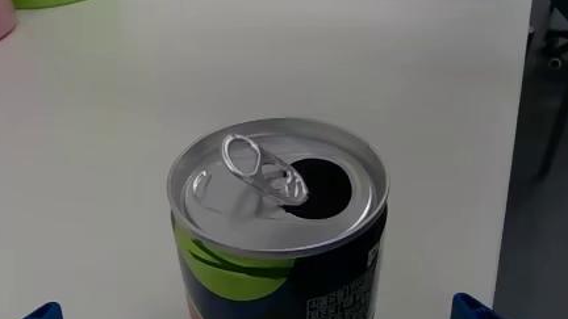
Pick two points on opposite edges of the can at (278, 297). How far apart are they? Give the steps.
True size: about 4.7 cm
Edges: (187, 297), (374, 297)
Size in the image = 374 - 187 = 187 px
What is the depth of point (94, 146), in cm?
32.7
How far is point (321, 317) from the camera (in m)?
0.12
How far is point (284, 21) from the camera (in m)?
0.49
